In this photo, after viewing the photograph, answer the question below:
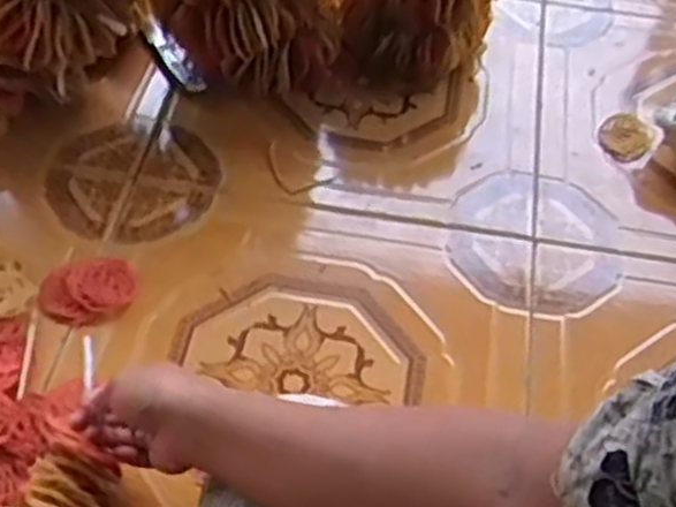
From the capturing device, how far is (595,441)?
0.392 meters

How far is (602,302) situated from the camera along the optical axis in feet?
2.674

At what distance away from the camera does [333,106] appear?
99.1 centimetres

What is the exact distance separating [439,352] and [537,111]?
13.66 inches

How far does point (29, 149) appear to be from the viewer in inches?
36.89

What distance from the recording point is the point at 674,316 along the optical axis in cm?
81.2

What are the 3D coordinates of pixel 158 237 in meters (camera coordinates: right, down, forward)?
(-0.169, -0.015, 0.857)

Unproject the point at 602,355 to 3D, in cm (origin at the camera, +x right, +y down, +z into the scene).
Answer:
(23.4, 9.0, 79.2)

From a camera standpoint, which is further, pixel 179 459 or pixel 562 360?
pixel 562 360

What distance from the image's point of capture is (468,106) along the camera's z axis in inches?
39.66

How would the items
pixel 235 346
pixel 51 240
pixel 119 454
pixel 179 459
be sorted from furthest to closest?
pixel 51 240
pixel 235 346
pixel 119 454
pixel 179 459

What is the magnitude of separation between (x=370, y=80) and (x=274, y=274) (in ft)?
0.981

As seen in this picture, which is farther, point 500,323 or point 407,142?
point 407,142

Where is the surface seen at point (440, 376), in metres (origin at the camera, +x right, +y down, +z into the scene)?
(0.087, 0.105, 0.769)

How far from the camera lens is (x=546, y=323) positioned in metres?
0.809

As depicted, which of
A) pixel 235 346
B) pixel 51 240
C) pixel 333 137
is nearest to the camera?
pixel 235 346

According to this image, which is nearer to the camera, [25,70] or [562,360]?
[562,360]

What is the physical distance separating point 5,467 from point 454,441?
397 mm

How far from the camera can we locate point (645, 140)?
3.103 feet

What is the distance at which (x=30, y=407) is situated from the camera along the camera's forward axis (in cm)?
72.5

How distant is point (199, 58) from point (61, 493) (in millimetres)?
479

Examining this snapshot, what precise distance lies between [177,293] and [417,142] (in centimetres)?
32.1

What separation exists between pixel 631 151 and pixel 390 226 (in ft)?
0.914
